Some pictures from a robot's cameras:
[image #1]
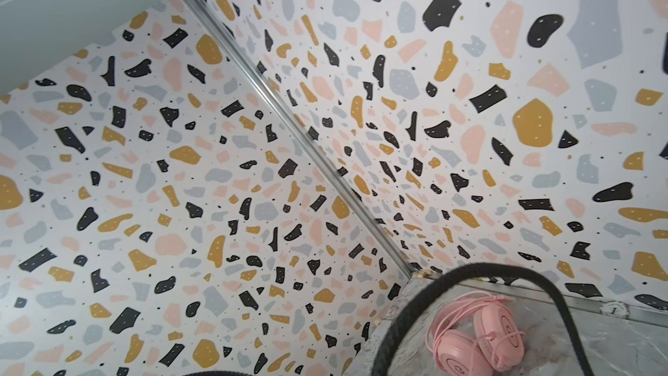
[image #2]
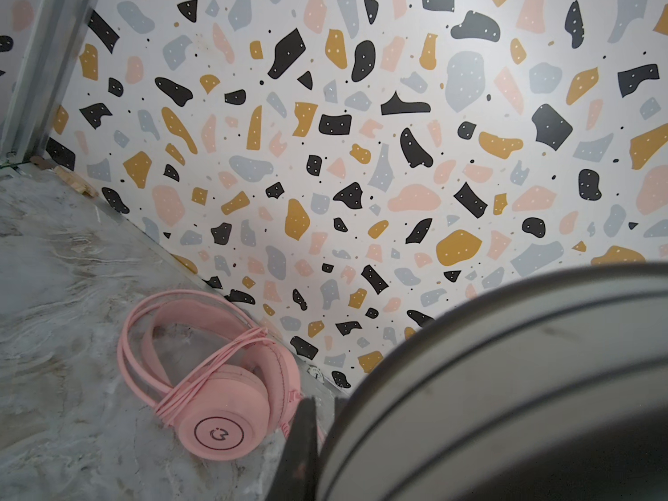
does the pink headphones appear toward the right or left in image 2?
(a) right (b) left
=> (b) left
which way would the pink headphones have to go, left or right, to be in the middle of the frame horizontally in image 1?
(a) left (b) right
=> (a) left
